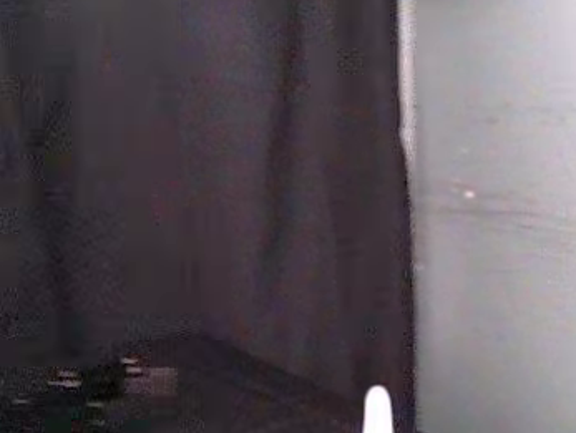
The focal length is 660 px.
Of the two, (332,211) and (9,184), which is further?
(332,211)

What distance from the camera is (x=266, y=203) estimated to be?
0.926 m

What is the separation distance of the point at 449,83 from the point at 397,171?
0.442 ft

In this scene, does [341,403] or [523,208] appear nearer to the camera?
[341,403]

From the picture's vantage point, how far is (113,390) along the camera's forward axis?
17.44 inches

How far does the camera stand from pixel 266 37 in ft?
2.902

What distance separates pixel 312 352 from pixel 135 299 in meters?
0.269

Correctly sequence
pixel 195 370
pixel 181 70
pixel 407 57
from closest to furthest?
pixel 195 370, pixel 181 70, pixel 407 57

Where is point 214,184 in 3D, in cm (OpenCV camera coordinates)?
(-9.7, -4.0, 90.0)

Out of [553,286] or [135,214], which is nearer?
[553,286]

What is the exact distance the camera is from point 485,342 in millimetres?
880

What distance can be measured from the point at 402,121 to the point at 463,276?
23.2cm

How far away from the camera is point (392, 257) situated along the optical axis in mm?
925

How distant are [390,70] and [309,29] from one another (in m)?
0.121

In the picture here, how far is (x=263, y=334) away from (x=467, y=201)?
347 millimetres

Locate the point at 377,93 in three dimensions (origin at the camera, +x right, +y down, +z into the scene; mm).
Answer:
(123, -165, 904)

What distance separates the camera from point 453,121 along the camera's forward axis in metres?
0.879

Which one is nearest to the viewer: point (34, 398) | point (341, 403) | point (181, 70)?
point (34, 398)

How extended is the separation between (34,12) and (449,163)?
53.9 cm

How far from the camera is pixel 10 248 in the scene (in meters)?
0.807

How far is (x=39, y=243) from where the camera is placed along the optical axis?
0.822 metres

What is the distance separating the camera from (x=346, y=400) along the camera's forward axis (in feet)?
2.172

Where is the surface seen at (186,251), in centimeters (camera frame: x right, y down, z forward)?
(-13.7, 4.9, 90.6)
